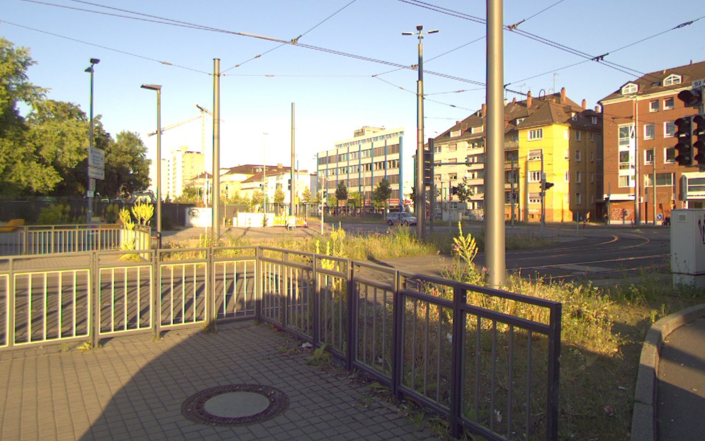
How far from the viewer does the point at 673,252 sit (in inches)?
352

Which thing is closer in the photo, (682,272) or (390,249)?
(682,272)

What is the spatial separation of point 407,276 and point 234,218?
40284mm

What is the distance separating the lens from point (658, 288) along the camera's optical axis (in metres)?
8.88

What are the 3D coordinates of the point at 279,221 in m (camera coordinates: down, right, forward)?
(0.06, -7.76, 50.93)

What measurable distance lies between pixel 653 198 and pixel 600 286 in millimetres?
67273

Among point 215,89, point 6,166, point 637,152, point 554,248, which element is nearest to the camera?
point 215,89

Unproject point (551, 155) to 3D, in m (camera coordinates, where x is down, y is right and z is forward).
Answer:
(-9.79, 30.66, 77.04)

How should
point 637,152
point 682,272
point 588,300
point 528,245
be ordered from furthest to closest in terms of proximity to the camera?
point 637,152 → point 528,245 → point 682,272 → point 588,300

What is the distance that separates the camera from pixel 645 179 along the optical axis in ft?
223

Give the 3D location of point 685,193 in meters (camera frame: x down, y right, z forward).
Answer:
(-3.35, 41.45, 63.50)

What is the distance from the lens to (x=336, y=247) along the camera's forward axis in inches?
590

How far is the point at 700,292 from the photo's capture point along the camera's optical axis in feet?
27.6

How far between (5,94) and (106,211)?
2091 cm

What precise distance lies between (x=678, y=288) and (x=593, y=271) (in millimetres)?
3426

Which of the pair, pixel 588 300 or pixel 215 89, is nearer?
pixel 588 300

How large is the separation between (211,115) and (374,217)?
4856cm

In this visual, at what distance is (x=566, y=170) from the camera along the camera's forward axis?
3123 inches

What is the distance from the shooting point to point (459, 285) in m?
7.45

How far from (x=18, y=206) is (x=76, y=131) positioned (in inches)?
560

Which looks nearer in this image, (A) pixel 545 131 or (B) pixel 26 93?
(B) pixel 26 93

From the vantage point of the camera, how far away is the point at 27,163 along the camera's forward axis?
5986 cm

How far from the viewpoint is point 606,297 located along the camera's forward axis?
8.16 m
